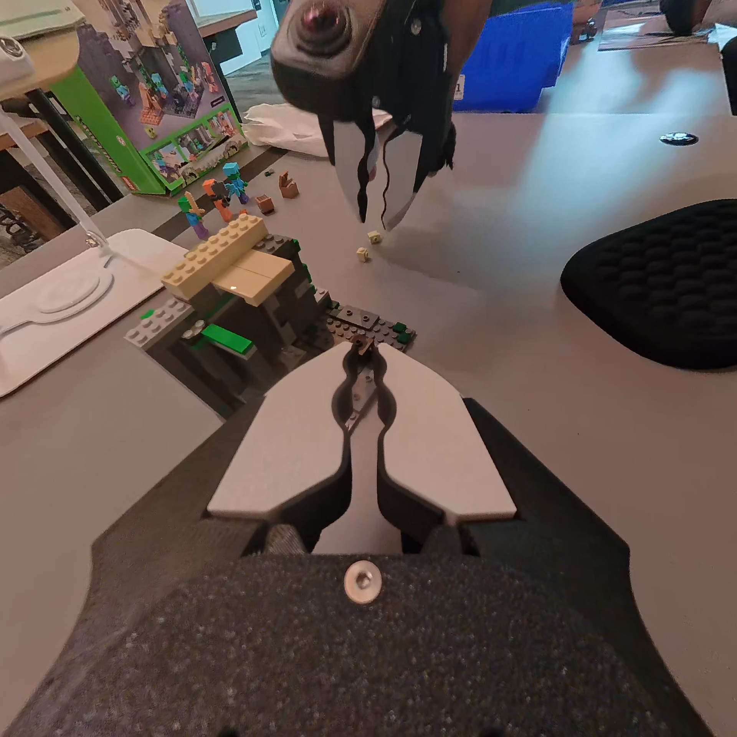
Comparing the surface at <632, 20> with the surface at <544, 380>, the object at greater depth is the surface at <632, 20>.
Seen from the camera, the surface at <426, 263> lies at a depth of 29.0 cm.
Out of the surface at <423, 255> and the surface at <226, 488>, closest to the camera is the surface at <226, 488>.
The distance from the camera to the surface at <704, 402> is 18.0 cm.
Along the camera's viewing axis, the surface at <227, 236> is 17.5 cm out.
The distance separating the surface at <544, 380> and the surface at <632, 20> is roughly 107.4 cm.
